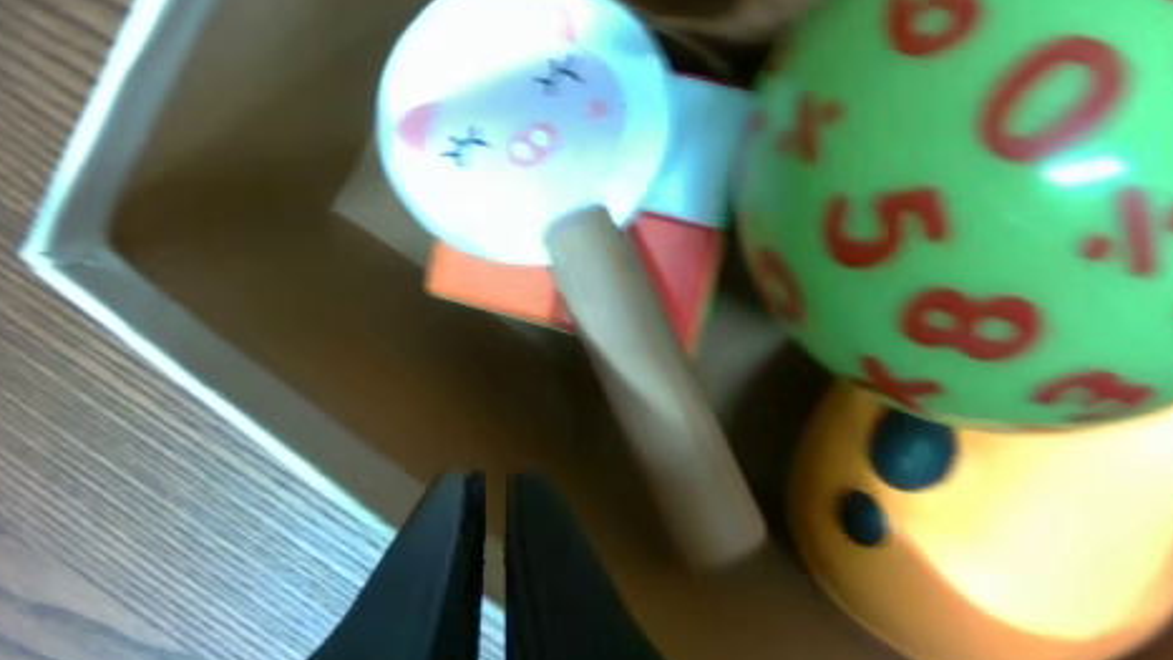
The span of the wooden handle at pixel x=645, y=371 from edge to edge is 0.014 m.
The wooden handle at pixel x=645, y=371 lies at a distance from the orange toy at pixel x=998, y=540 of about 0.059 m.
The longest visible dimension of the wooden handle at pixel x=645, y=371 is 0.058 m.
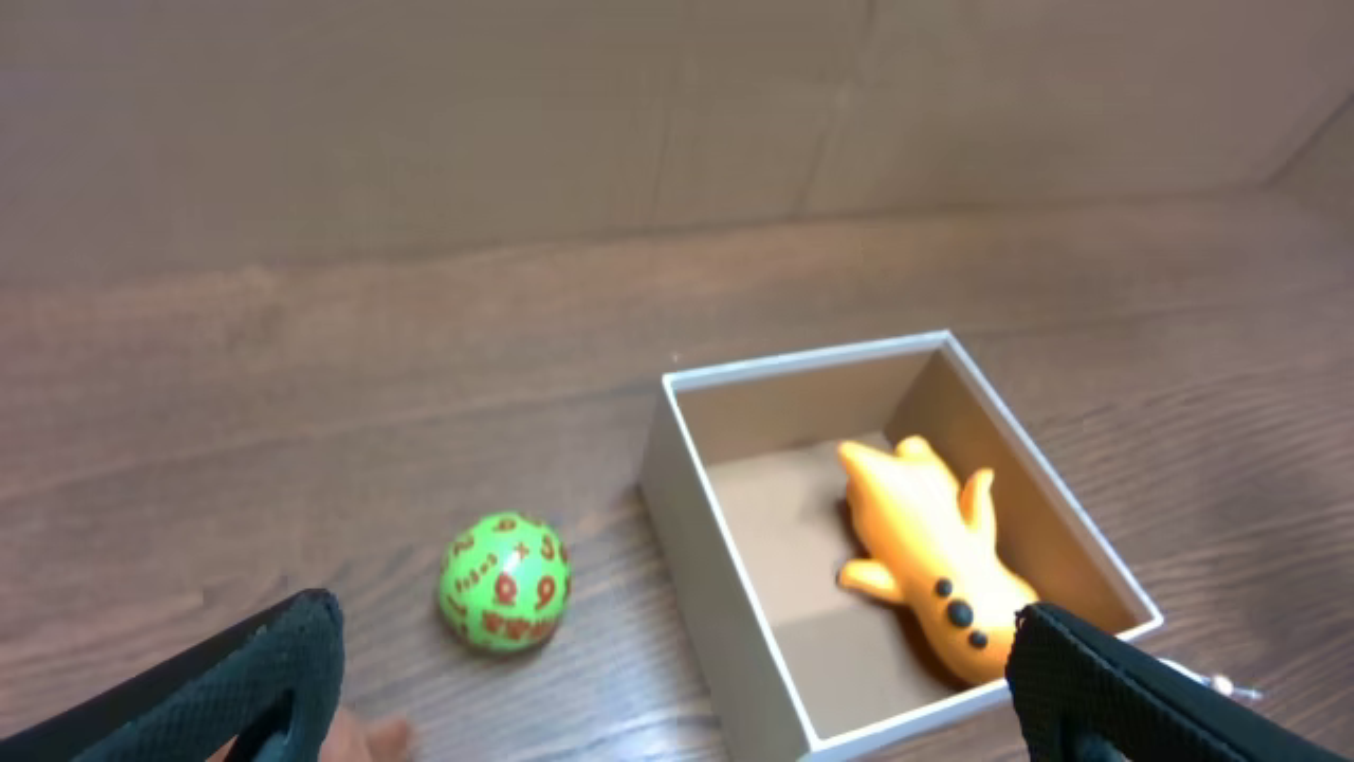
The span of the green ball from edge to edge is 0.060 m.
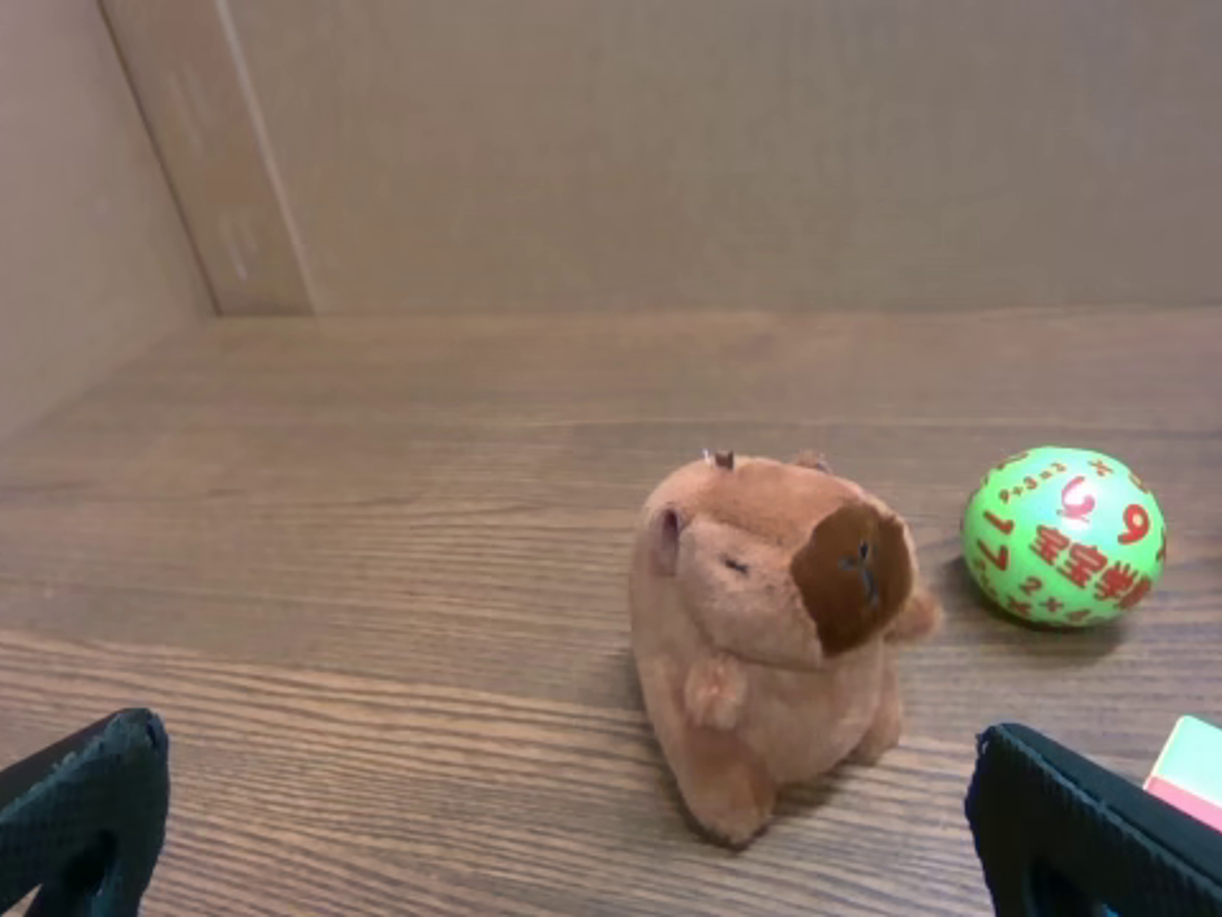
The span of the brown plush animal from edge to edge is 0.088 m.
